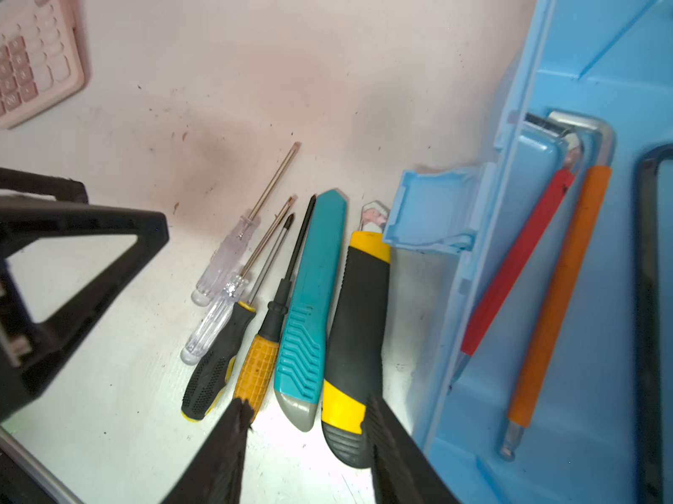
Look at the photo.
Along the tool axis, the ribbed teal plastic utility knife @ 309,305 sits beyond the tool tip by 100 mm.
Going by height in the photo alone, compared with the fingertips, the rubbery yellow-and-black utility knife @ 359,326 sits higher.
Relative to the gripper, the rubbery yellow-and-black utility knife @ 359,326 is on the right.
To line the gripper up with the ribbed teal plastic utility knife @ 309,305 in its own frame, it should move 8 mm right and 35 mm down.
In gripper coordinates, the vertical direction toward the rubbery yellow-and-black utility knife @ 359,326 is down.
